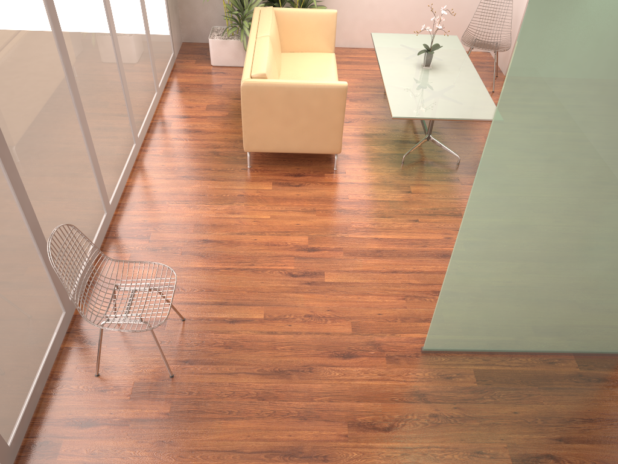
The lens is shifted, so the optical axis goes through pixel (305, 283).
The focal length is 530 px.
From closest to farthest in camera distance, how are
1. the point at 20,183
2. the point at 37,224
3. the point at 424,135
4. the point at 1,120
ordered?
the point at 1,120 → the point at 20,183 → the point at 37,224 → the point at 424,135

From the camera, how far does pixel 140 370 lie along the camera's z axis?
3.22 m

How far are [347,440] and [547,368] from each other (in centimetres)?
139

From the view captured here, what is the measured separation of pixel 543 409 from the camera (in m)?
3.12

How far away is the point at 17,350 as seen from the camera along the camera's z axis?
9.16 ft

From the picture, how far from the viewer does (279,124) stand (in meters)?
4.51

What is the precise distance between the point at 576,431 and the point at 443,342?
2.88 feet

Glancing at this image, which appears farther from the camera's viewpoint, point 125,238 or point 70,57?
point 125,238

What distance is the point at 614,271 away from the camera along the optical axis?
2901mm

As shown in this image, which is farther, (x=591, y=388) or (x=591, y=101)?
(x=591, y=388)

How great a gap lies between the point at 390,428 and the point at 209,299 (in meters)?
1.49

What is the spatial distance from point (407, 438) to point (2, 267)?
2.29 meters

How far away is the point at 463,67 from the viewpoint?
5.16m

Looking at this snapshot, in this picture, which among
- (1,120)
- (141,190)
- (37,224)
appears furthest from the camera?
(141,190)

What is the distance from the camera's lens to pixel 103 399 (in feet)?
10.1

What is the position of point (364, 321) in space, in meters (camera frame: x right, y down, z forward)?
(0.39, 0.25, 3.56)

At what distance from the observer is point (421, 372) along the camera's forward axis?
328 cm

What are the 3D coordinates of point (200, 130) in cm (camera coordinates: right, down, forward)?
(-103, -151, 526)

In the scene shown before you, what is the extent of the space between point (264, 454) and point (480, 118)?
3.26 meters

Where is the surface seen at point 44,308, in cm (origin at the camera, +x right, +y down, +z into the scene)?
(-151, 14, 309)

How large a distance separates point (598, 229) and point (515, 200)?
508 millimetres

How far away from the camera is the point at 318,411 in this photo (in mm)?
3063

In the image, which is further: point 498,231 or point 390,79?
point 390,79
